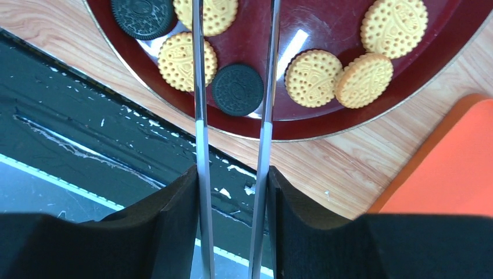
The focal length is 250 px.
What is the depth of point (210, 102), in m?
0.230
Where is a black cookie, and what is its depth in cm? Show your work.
Pixel: (236, 81)
Opposite edges: (238, 64), (238, 115)
Size in the image = 115 - 64 = 51 px
Physical size ≈ 4.4 cm
Depth = focal length * physical size / size in the image = 250 * 4.4 / 51 = 21.6 cm
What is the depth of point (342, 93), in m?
0.203
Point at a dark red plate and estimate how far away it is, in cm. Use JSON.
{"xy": [321, 23], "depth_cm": 19.9}
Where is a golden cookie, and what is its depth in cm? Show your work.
Pixel: (396, 17)
Opposite edges: (361, 29), (425, 29)
Size in the image = 425 - 361 = 64 px
Physical size ≈ 4.9 cm
Depth = focal length * physical size / size in the image = 250 * 4.9 / 64 = 19.1 cm
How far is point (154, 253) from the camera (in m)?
0.063
